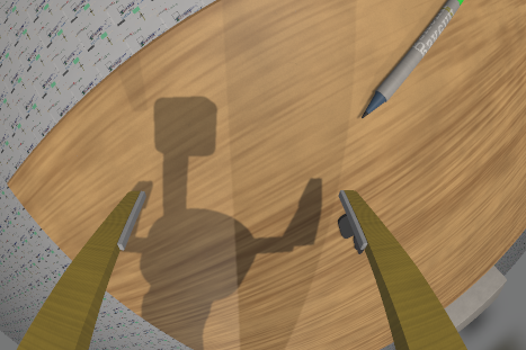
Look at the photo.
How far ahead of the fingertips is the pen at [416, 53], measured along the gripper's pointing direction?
4.6 centimeters
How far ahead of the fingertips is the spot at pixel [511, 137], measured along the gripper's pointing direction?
6.1 centimeters
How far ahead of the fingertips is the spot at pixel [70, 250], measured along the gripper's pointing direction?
0.6 centimeters
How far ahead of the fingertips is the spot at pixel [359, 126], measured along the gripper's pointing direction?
4.3 centimeters
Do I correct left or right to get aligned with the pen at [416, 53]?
Right
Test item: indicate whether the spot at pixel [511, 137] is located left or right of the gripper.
Right
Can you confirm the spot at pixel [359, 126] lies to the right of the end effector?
Yes
